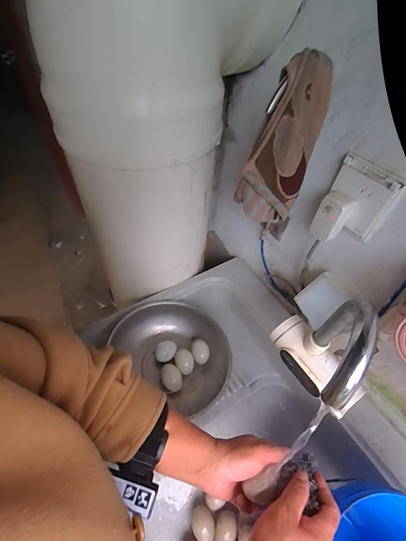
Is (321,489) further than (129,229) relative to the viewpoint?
No

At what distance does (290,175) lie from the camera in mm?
388

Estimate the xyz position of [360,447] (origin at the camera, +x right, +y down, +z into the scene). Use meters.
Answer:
(0.303, 0.339, 0.491)

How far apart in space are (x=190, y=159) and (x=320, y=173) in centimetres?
22.8

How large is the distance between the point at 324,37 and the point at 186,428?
56.9cm

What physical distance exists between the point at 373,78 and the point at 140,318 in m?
0.606

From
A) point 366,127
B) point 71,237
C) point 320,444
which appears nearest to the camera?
point 366,127

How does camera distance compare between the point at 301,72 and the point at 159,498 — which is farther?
the point at 159,498

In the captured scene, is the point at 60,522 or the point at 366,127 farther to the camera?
the point at 366,127

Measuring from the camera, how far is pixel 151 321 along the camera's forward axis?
2.104 feet

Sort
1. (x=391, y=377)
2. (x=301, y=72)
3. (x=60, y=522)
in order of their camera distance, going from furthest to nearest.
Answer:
(x=391, y=377) → (x=301, y=72) → (x=60, y=522)

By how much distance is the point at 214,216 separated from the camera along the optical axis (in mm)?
803

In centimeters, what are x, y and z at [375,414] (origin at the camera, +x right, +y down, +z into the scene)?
(35.2, 29.3, 52.3)

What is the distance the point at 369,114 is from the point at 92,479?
528 millimetres

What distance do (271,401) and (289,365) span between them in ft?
0.915

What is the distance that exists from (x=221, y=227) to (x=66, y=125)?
1.622 ft

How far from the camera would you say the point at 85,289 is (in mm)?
1512

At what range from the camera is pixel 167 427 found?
0.317m

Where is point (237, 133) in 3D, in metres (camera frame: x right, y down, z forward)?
(0.081, -0.320, 0.597)

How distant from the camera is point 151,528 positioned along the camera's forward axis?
1.737ft

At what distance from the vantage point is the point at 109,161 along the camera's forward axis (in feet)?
1.358

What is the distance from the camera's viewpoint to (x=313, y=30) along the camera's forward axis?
0.374 m

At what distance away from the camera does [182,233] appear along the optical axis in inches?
23.27
